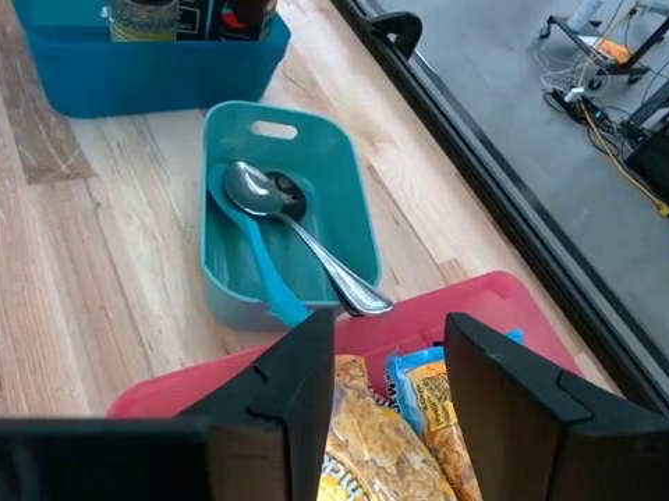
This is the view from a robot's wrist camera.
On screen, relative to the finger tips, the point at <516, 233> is higher.
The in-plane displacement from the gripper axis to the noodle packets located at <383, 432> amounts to 0.7 centimeters to the right and 11.3 centimeters down.
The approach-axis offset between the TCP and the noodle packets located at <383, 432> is 9.0 centimeters.
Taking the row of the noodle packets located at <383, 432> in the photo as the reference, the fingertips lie above it.
